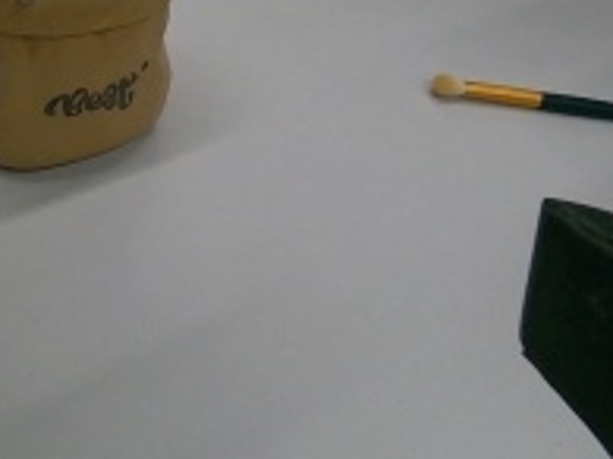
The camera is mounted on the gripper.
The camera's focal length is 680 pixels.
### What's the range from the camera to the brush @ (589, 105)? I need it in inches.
13.2in from the camera.

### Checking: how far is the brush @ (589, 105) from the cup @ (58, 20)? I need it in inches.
9.6in or so.

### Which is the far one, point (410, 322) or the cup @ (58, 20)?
point (410, 322)

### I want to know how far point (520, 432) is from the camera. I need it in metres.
Maybe 0.221m.

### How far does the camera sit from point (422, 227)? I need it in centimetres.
Somewhere near 26.7cm.

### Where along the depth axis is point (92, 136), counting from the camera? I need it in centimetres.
Approximately 23.6cm.

